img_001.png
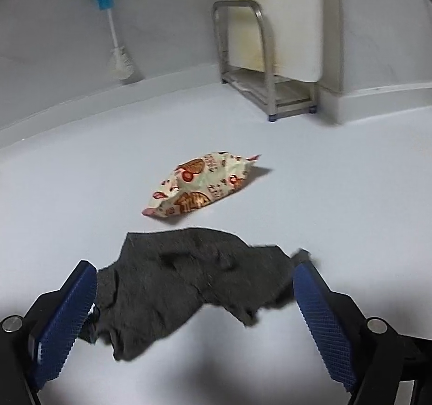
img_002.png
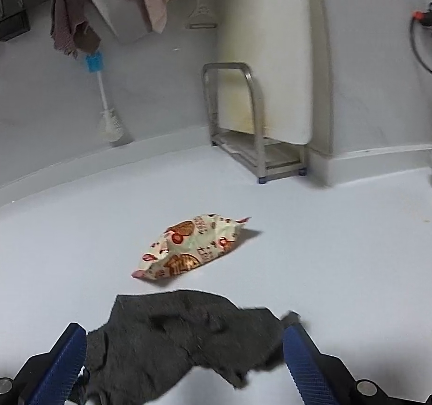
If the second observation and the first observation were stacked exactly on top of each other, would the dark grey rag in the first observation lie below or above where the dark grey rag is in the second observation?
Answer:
above
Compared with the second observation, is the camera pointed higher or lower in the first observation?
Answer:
lower
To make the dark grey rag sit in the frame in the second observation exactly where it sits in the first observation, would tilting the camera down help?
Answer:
yes
